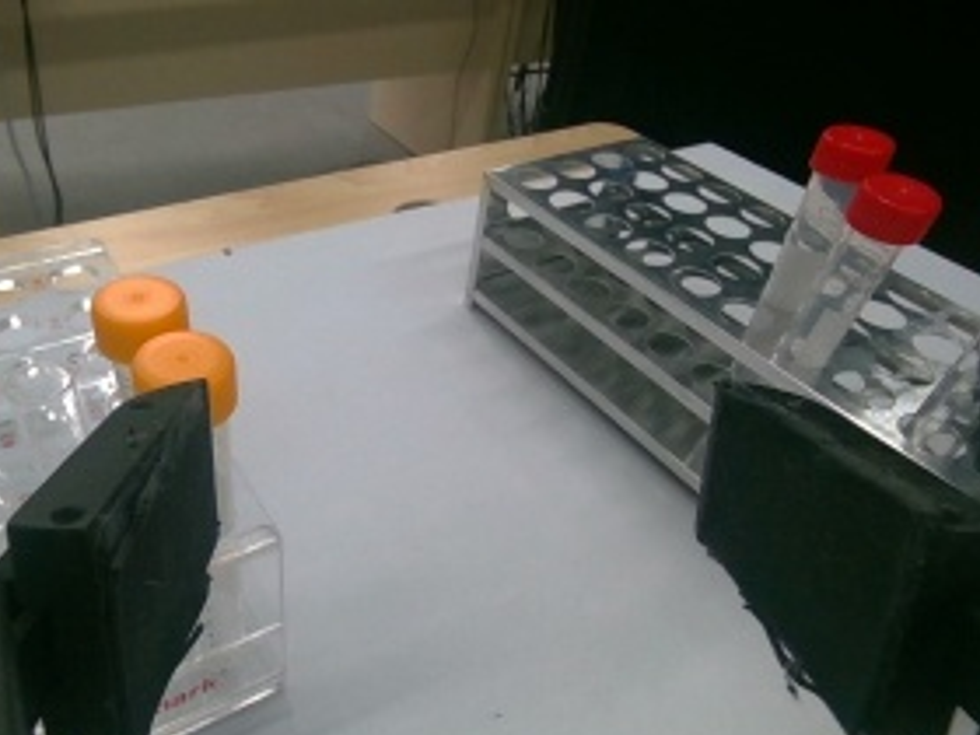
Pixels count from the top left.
1. Can you tell me if the red cap at <894, 204> is too wide for a gripper that opens to 4 centimetres?
No
2. Seen from the wrist camera, is moving the red cap at <894, 204> toward the orange cap at <183, 358> a move to the right or to the left?
Left
3. Toward the orange cap at <183, 358> in the image: is the red cap at <894, 204> moved up or down?
Down
